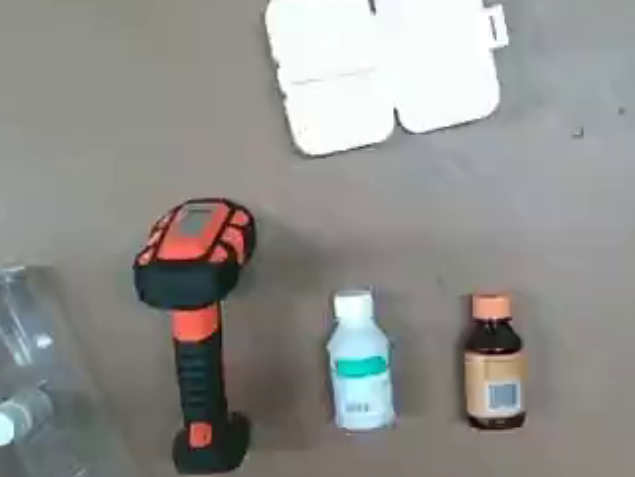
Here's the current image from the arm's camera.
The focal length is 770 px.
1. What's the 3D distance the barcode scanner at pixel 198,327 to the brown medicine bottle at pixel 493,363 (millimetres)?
I'd say 210 millimetres.
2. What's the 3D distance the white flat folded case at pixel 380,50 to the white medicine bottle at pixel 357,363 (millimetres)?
I'd say 224 millimetres.
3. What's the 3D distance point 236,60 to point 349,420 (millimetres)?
I'd say 278 millimetres.
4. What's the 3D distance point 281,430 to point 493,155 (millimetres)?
I'd say 272 millimetres.
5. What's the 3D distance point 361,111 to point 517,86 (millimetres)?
I'd say 116 millimetres.
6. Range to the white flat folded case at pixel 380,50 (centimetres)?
I'd say 55.8 centimetres.
